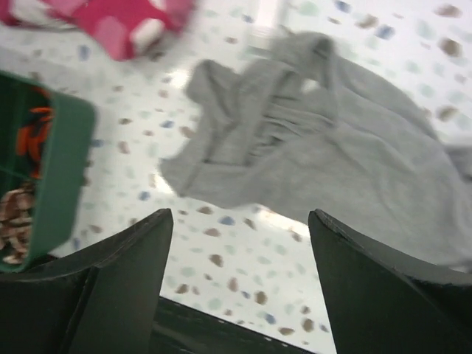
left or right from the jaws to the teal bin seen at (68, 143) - left
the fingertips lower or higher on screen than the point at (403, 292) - higher
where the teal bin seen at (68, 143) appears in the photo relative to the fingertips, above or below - above
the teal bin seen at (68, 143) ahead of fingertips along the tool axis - 18.0 cm
